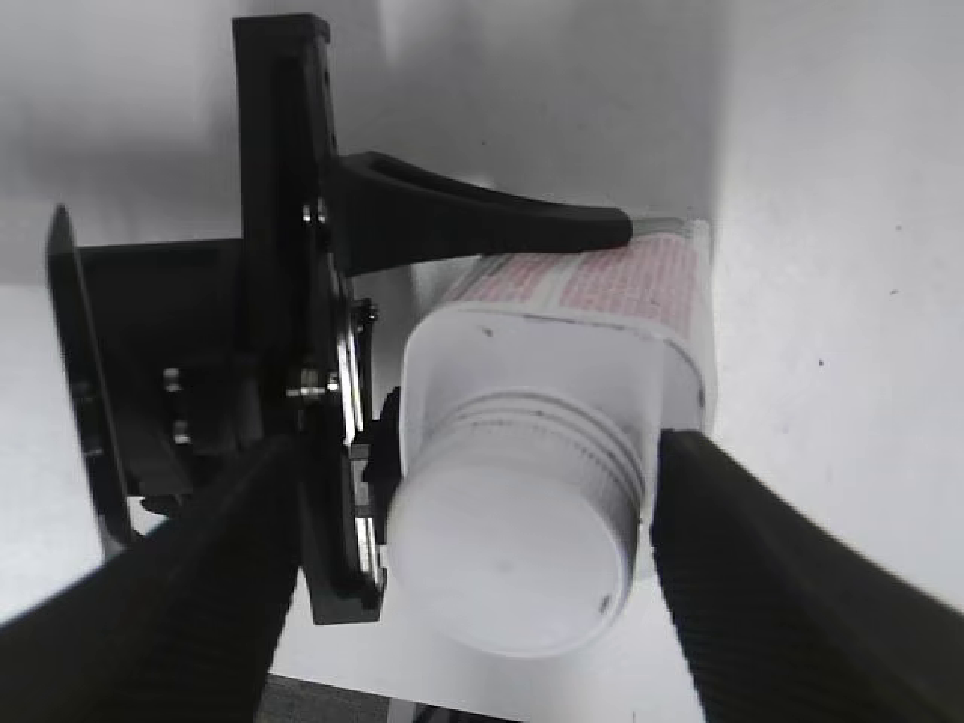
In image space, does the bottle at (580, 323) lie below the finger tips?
No.
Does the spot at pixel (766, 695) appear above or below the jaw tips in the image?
In the image, the spot at pixel (766, 695) is below the jaw tips.
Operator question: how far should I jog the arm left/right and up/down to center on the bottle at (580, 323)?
I'd say 1.8 centimeters right and 2.4 centimeters up.
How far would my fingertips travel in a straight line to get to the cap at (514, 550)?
Looks like 1.8 centimeters.
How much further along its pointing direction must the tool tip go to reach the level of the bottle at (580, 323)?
Estimated 1.4 centimeters.
